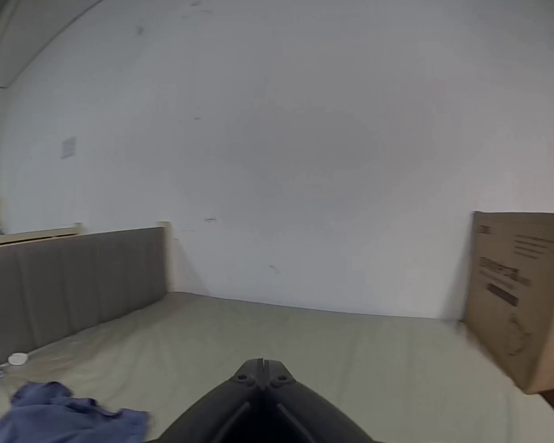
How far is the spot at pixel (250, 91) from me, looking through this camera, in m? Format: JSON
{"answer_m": 1.190}
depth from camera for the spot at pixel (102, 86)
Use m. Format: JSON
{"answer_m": 1.473}
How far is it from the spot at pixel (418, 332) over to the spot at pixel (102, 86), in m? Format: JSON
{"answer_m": 2.455}
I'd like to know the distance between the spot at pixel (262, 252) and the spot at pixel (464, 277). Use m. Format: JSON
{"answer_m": 0.972}
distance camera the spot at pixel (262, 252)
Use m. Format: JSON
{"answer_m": 1.194}
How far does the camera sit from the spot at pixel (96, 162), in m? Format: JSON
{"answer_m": 1.481}
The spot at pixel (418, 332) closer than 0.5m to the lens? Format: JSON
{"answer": false}
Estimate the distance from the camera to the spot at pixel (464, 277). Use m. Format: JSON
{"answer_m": 0.950}
